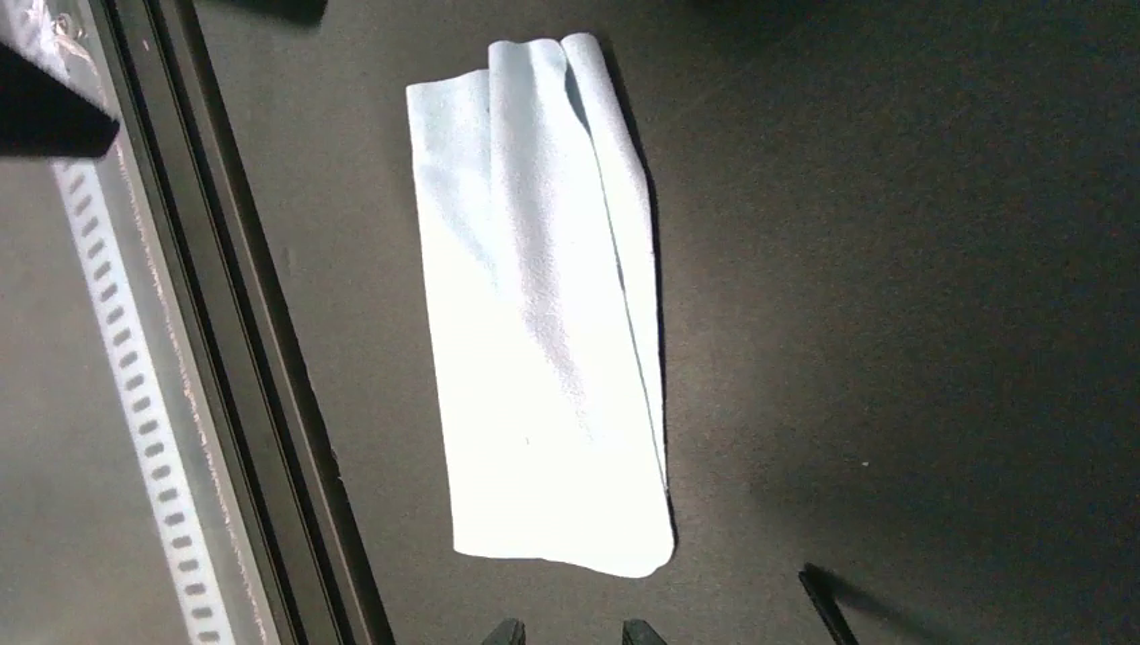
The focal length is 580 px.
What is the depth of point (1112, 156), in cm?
9.6
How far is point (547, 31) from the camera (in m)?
0.144
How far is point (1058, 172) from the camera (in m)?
0.100
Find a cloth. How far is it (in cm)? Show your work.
Position in the image: (533, 191)
Edge pixels: (517, 43), (568, 562)
Apparent size = sqrt((568 - 517)^2 + (562 - 43)^2) = 521 px
Real size ≈ 13.7 cm
Depth = focal length * real size / apparent size = 580 * 13.7 / 521 = 15.3 cm
